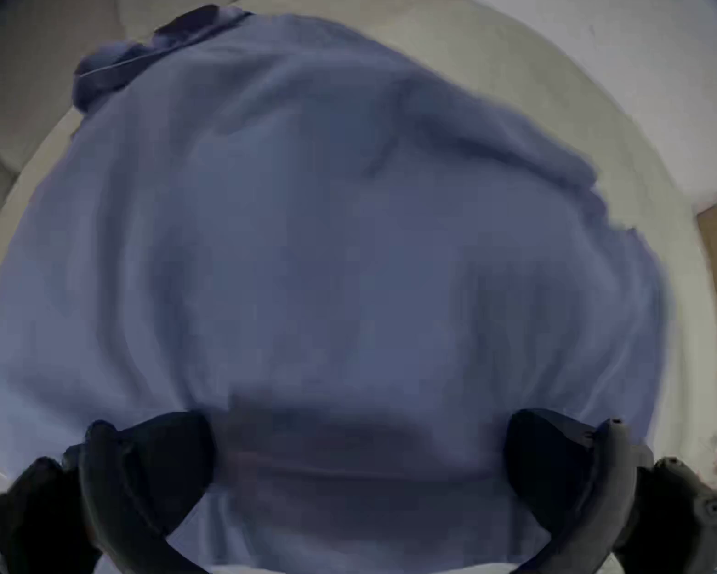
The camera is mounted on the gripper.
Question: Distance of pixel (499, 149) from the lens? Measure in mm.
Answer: Somewhere near 116 millimetres.

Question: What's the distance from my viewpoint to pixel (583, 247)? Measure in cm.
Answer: About 10.7 centimetres.

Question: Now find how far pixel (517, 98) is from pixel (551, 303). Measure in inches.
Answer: Roughly 6.4 inches.

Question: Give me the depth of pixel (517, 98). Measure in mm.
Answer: Close to 142 millimetres.

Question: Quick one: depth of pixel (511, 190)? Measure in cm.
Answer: It's about 11.1 centimetres away.

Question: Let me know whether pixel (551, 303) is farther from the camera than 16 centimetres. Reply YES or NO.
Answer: NO

